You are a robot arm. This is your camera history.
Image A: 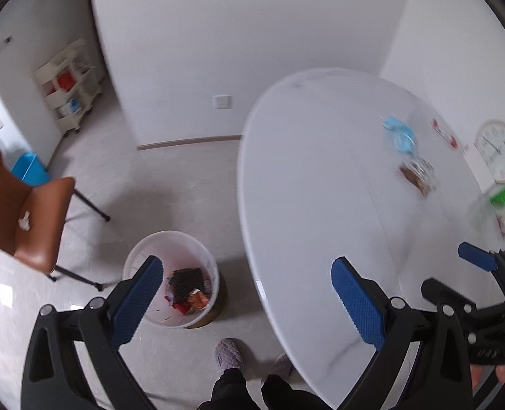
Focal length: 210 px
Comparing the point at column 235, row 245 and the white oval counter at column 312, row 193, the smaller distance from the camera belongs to the white oval counter at column 312, row 193.
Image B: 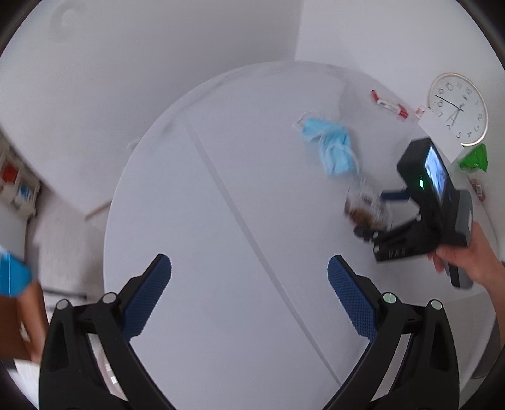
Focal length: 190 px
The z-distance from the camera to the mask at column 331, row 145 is 31 centimeters.
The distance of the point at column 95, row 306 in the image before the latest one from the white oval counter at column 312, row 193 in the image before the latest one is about 34 centimeters.
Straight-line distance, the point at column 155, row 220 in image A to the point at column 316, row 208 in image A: 102 centimeters.
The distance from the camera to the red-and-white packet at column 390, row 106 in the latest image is 46 centimeters.
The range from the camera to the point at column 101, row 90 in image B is 56 centimeters.
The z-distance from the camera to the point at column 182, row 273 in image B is 24 centimeters.
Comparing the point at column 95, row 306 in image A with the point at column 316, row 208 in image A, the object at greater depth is the point at column 316, row 208 in image A.
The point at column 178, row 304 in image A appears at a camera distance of 57 centimeters.
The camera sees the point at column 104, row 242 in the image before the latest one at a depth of 100 centimeters.
